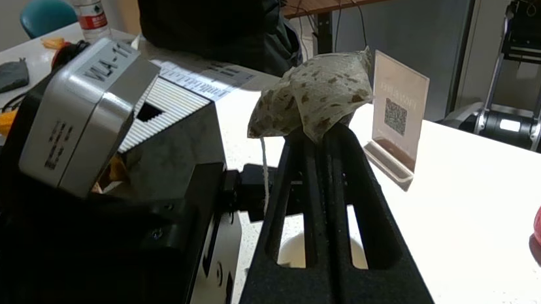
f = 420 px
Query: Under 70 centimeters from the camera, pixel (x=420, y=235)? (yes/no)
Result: Yes
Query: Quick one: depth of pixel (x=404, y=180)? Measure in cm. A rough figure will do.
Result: About 58 centimeters
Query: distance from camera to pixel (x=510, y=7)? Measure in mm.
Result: About 1119 millimeters
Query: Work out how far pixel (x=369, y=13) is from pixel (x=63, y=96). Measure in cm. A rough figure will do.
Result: About 161 centimeters
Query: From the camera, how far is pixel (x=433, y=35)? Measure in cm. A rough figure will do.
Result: About 151 centimeters
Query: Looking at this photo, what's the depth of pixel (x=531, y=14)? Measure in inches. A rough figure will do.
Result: About 42 inches
